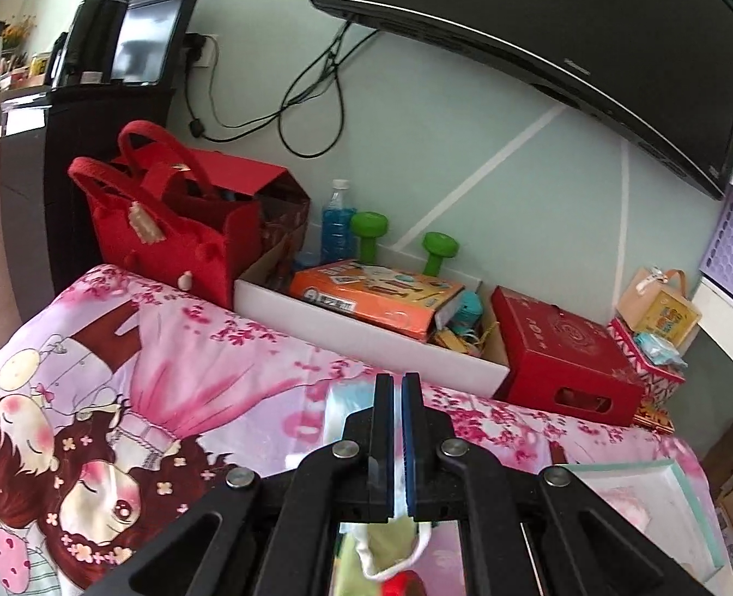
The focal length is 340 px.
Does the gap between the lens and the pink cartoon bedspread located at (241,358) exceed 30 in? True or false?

false

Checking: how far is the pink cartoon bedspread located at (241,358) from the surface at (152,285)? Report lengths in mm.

Straight line: 205 mm.

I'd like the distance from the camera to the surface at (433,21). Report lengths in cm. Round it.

38 cm, roughly.

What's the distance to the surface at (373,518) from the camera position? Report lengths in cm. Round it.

I'd estimate 6 cm.

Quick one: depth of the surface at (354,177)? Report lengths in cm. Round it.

67 cm, roughly.

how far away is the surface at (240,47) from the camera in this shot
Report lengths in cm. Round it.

56 cm from the camera.

